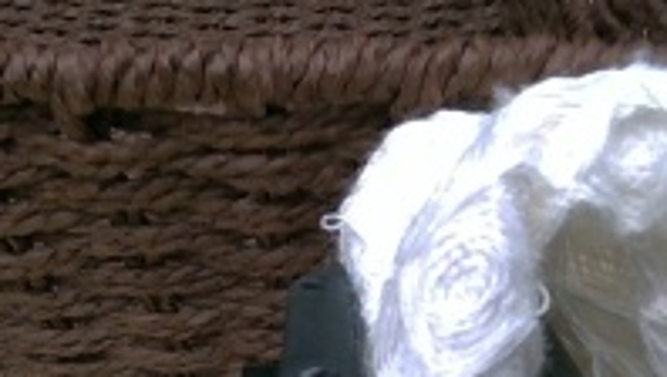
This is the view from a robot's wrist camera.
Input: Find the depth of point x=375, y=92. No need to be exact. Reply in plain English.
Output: The range from the camera to point x=375, y=92 is 9 centimetres.
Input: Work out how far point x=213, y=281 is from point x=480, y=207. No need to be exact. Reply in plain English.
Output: The Euclidean distance from point x=213, y=281 to point x=480, y=207 measures 8 centimetres.
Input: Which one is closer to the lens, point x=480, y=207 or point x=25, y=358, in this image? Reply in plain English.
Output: Of point x=480, y=207 and point x=25, y=358, nearest the camera position is point x=480, y=207.
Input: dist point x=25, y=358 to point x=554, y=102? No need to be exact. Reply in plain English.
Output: The real-world distance between point x=25, y=358 and point x=554, y=102 is approximately 14 centimetres.
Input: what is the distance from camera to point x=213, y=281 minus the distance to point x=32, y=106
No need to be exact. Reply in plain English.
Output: The camera's distance to point x=213, y=281 is greater than its distance to point x=32, y=106 by 3 centimetres.
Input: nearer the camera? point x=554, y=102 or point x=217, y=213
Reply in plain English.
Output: The nearer to the camera, of point x=554, y=102 and point x=217, y=213, is point x=554, y=102.
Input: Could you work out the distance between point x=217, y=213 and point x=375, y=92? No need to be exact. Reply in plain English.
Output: In the real scene, point x=217, y=213 and point x=375, y=92 are separated by 5 centimetres, point to point.
